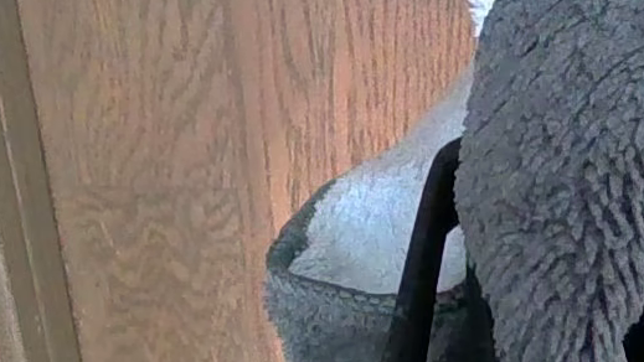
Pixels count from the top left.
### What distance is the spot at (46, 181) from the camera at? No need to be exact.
56cm

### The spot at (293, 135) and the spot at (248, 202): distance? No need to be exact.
6cm

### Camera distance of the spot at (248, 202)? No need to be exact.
53cm

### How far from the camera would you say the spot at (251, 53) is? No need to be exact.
50cm

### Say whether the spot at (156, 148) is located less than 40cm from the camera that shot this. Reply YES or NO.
NO

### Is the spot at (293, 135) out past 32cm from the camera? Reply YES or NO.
YES

